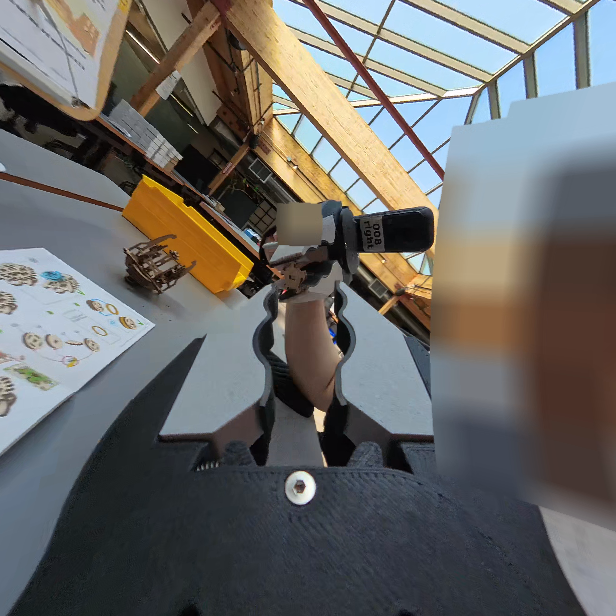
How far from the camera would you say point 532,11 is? Its depth is about 3837 millimetres.
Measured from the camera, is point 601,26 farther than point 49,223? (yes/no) Yes
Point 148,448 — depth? About 61 millimetres from the camera.
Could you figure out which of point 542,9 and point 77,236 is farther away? It would be point 542,9.
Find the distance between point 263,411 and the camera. It's roughly 71 millimetres from the lens.
